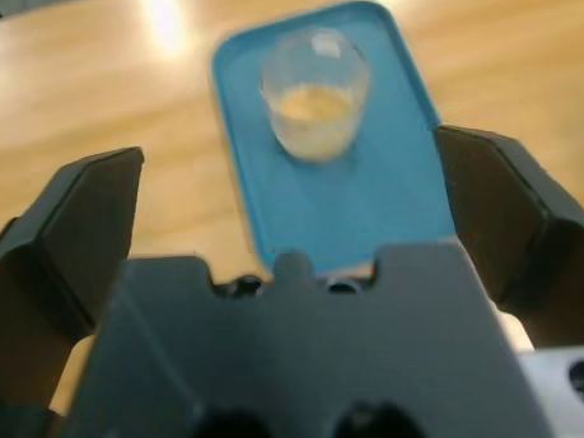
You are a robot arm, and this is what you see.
**Question:** How far is the tray from where the picture was taken?
**Answer:** around 29.8 cm

**Question:** Any idea how wide the tray is?
**Answer:** around 17.1 cm

